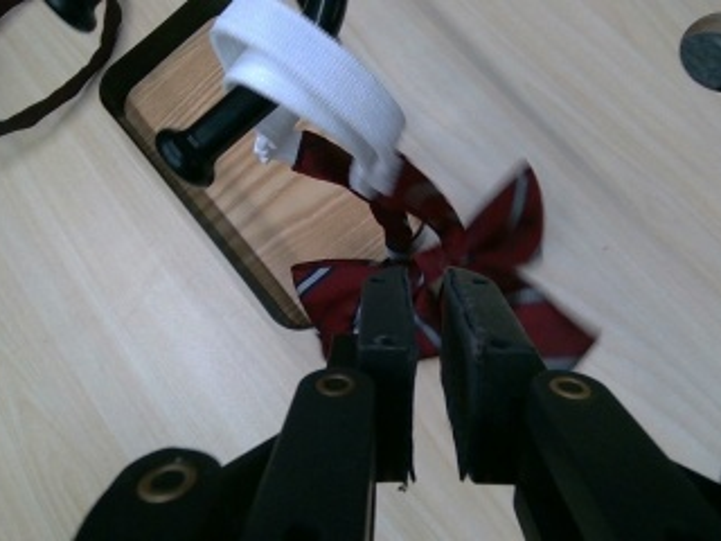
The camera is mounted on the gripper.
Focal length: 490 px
Operator: I want to know how far pixel column 100, row 330 is from pixel column 532, row 98. Answer in mm. Just the number.
Robot: 293
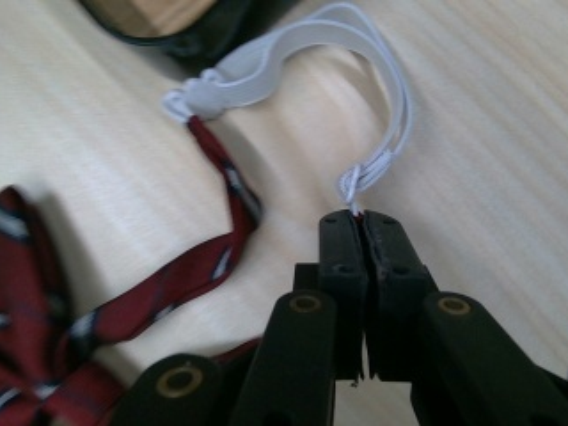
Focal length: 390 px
Operator: I want to know how far pixel column 27, row 235 is from the red striped strap at pixel column 244, row 203. Answer in mm. Just the number.
Robot: 66
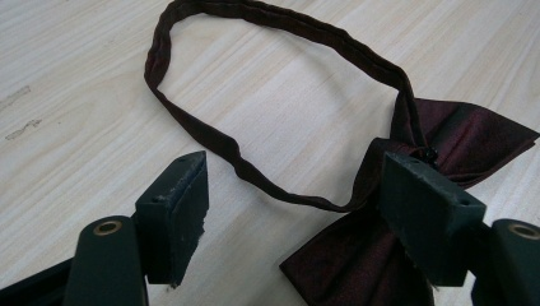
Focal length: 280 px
Operator: I want to know how far pixel column 172, row 175 is from pixel column 335, row 279. Answer in mm. Just the number.
Robot: 82
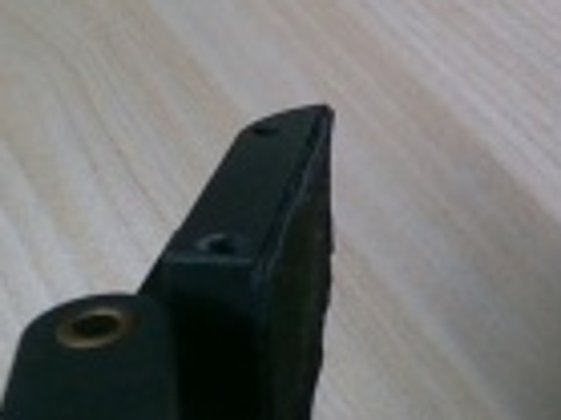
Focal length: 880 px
Operator: I want to know how far pixel column 490, row 333 is from pixel column 38, row 98. Answer in mm. Just the number.
Robot: 107
